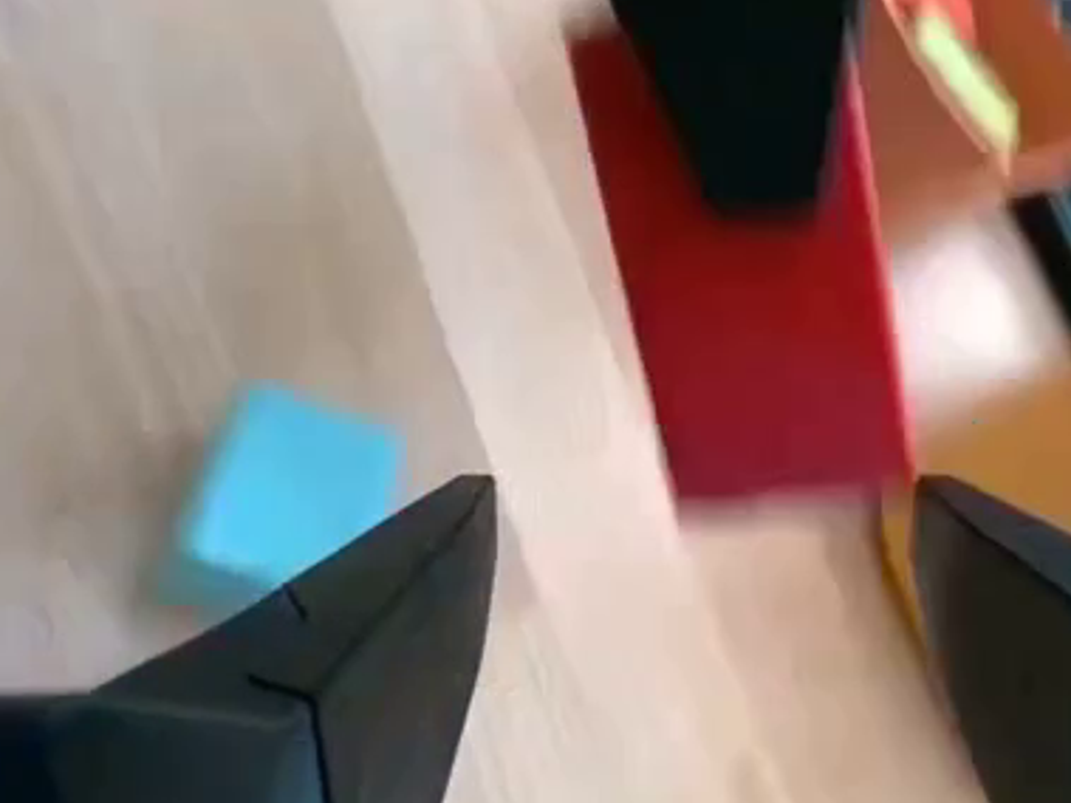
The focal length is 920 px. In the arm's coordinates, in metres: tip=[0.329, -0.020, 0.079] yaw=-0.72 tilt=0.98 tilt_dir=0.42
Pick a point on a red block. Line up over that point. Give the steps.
Red block: at (767, 360)
Where the gripper would land: (704, 506)
Gap right in the image ≈ -0.001 m
Gap up in the image ≈ 0.013 m
Image right, in the arm's axes = (cos(yaw), sin(yaw)) = (cos(-0.72), sin(-0.72)) = (0.752, -0.659)
Image up, in the arm's axes = (-sin(yaw), cos(yaw)) = (0.659, 0.752)
Move = gap right × image right + gap up × image up = -0.001 × (0.752, -0.659) + 0.013 × (0.659, 0.752) = (0.008, 0.010) m
Goal = tip + move = (0.329, -0.020) + (0.008, 0.010) = (0.337, -0.010) m
Distance to move = √(0.008² + 0.010²) = 0.013 m
Lined up to begin with (within 0.02 m)? 0.013 < 0.02, so yes
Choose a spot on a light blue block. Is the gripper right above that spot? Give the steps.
Light blue block: at (286, 496)
Where the gripper would land: (704, 506)
Gap right in the image ≈ -0.035 m
Gap up in the image ≈ 0.013 m
Image right, in the arm's axes = (cos(yaw), sin(yaw)) = (cos(-0.72), sin(-0.72)) = (0.752, -0.659)
Image up, in the arm's axes = (-sin(yaw), cos(yaw)) = (0.659, 0.752)
Move = gap right × image right + gap up × image up = -0.035 × (0.752, -0.659) + 0.013 × (0.659, 0.752) = (-0.018, 0.033) m
Goal = tip + move = (0.329, -0.020) + (-0.018, 0.033) = (0.311, 0.013) m
Distance to move = √((-0.018)² + 0.033²) = 0.038 m
Lined up (within 0.02 m)? 0.038 ≥ 0.02, so no
